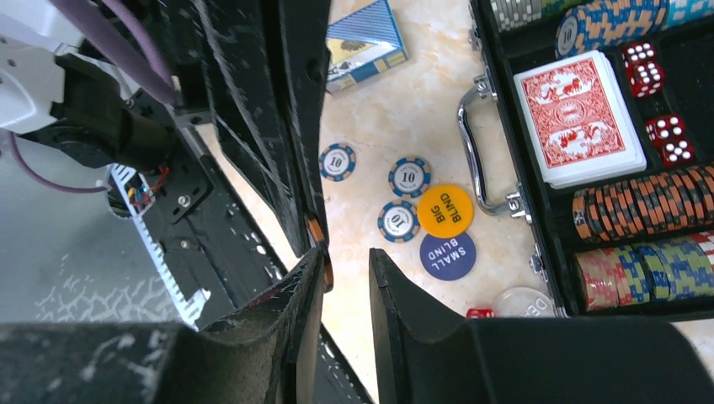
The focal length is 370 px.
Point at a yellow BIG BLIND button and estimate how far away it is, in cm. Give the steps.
Position in the image: (444, 210)
Edges: (417, 211), (473, 211)
Apparent span = 473 - 417 = 56 px
Actual span ≈ 4.9 cm
Distance from the camera = focal length * actual span / apparent span = 370 * 4.9 / 56 = 32.4 cm
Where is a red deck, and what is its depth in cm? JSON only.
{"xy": [579, 118], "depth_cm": 27.3}
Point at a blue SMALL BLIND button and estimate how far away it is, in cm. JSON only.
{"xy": [447, 255], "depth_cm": 31.7}
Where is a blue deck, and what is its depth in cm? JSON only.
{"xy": [364, 46], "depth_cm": 36.0}
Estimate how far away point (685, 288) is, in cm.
22.3
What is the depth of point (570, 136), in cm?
27.3
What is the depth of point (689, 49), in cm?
27.6
